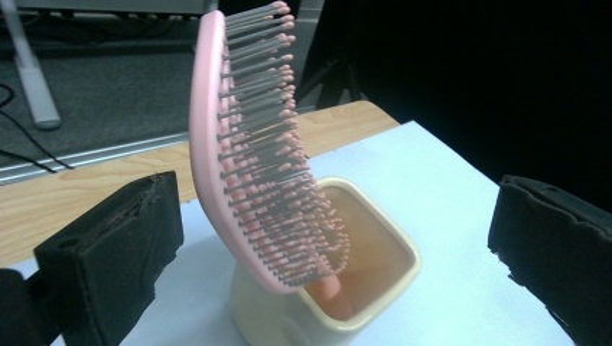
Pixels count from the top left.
If you measured from the camera, how much farther would the point at (130, 87) be than the point at (514, 289)? A rough figure will do.
Answer: Looks like 1008 mm.
How far back from the lens is the point at (300, 55)? A rough figure will do.
Answer: About 1967 mm from the camera.
Could you figure out which of the point at (87, 74) and the point at (42, 139) is farther away?
Answer: The point at (87, 74), by depth.
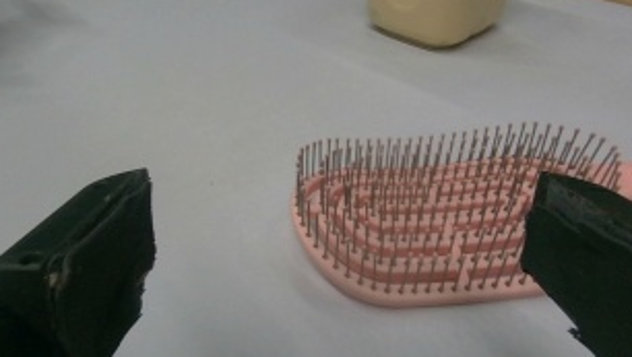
If you measured from the camera, how much farther would the point at (67, 38) be than the point at (180, 215)? A rough figure will do.
Answer: Looks like 154 mm.
How far back from the lens is the point at (610, 316)? A rough figure will do.
Answer: About 75 mm from the camera.
Could you figure out which of the point at (180, 232) and the point at (19, 126) is farther away?
Answer: The point at (19, 126), by depth.
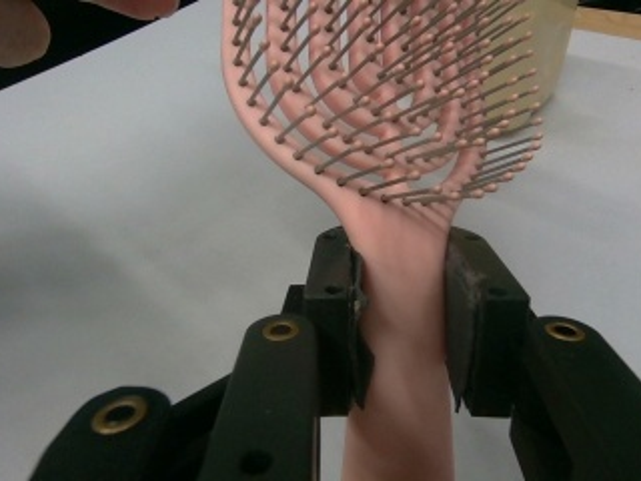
If you measured from the camera, how much farther would the point at (17, 93) be than the point at (135, 283)? A rough figure will do.
Answer: Looks like 205 mm.
How far back from the lens is the point at (511, 379)? A rough figure will do.
Answer: About 73 mm from the camera.
Could you figure out which of the point at (365, 121) and the point at (75, 211) is farther away?
Answer: The point at (75, 211), by depth.
